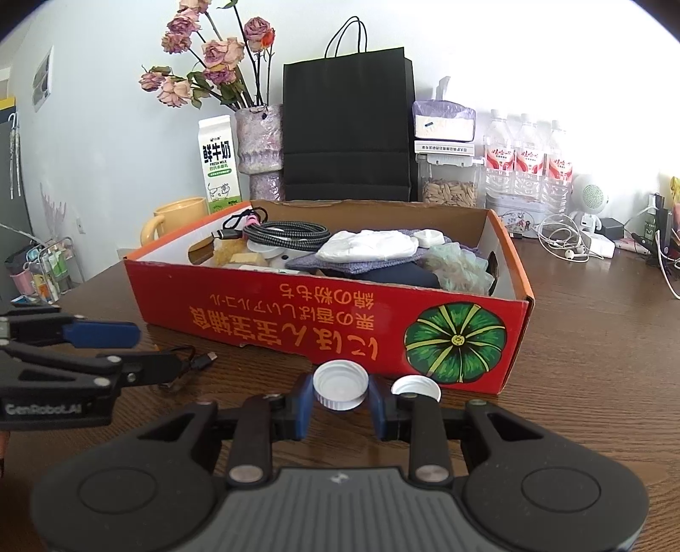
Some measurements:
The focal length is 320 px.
Question: Compute the norm of the vector from the red cardboard box at x=298, y=323 to the point at x=264, y=266.
[A] 4.0 in
[B] 1.8 in
Answer: A

Question: What's the depth of the point at x=264, y=266 in this frame?
[A] 11.1 in
[B] 5.2 in
Answer: A

Question: what is distance of the white bottle cap at x=340, y=390 to the camera
[A] 5.5 in
[B] 1.3 in
[C] 2.7 in
[D] 0.7 in
Answer: A

Question: How much is the distance from the wooden table at x=595, y=340 to the white bottle cap at x=340, y=390?
[A] 9.7 in
[B] 6.3 in
Answer: A

Question: Tell me the distance between the point at x=322, y=442 and the point at x=499, y=427.
[A] 9.4 in
[B] 20.1 in
[C] 4.4 in
Answer: C

Question: Between the wooden table at x=595, y=340 and the point at x=517, y=172, which is further from where the shot was taken?
[A] the point at x=517, y=172
[B] the wooden table at x=595, y=340
Answer: A

Question: Is the point at x=533, y=412 nearer the camera than the point at x=423, y=466, or is it the reverse?
[A] the point at x=533, y=412
[B] the point at x=423, y=466
Answer: B

